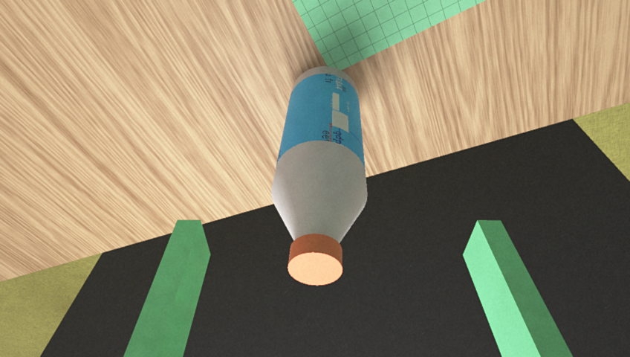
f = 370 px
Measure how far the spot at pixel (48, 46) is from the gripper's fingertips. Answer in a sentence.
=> The spot at pixel (48, 46) is located 13.2 inches from the end effector's fingertips.
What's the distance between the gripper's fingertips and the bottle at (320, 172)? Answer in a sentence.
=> Right now, the bottle at (320, 172) is 3.0 inches from the gripper tips.
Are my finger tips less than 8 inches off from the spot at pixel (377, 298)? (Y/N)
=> N
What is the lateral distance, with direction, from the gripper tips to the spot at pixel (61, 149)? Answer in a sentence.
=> Taken left-right from the claw, the spot at pixel (61, 149) is located 11.4 inches to the left.
